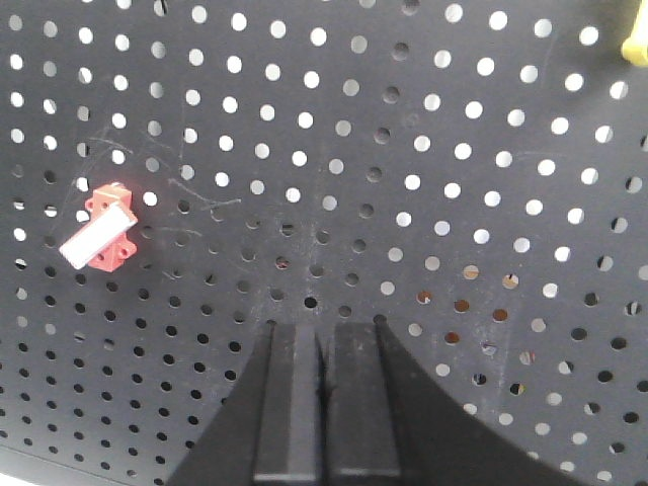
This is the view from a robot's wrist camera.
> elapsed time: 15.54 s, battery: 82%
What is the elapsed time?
15.54 s
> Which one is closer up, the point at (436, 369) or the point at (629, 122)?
The point at (629, 122), I think.
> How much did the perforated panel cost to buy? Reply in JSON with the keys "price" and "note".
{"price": null, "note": "The price can't be told from the photo."}
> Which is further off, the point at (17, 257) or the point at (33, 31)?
the point at (17, 257)
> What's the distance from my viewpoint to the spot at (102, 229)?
It's about 22.7 cm away.
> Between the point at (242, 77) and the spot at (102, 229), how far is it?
About 9.3 cm.
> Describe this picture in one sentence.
A dark gripper points at a dark grey panel full of round holes, with a small red and white item attached on the left and a bit of something yellow at the top right.
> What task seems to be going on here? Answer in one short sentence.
The gripper seems to be facing or approaching a perforated panel, but the exact task isn't clear.
